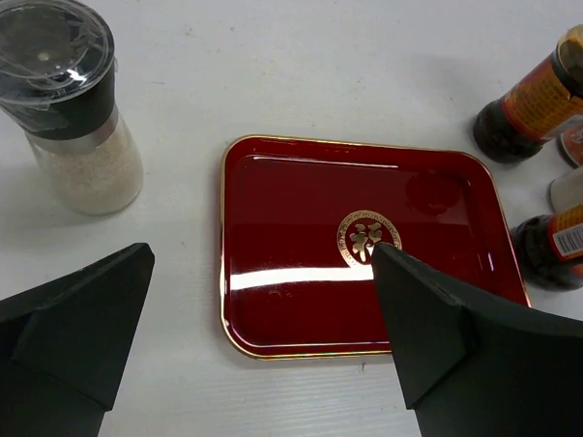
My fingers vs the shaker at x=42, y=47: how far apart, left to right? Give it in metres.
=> Left 0.095 m.
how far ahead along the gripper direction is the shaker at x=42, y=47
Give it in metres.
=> About 0.075 m.
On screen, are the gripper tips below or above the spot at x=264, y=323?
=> Above.
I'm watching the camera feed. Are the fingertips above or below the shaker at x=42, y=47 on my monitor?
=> Below.
